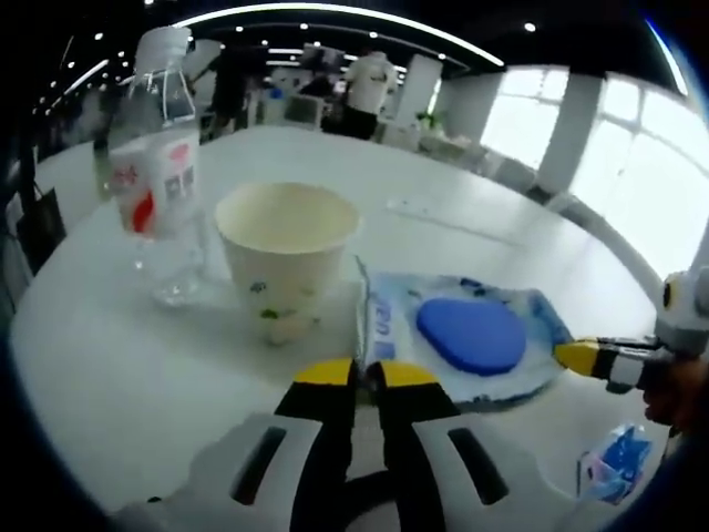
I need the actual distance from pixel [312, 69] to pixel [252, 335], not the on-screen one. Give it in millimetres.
About 3197 mm, straight-line.
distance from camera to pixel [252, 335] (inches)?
Pixel [252, 335] sits about 5.3 in away.
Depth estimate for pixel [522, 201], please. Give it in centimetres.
Around 79.3 cm.
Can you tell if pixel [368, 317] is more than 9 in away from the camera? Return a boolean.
false
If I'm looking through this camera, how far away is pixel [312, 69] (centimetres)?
Approximately 215.5 cm.
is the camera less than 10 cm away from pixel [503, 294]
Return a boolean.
false
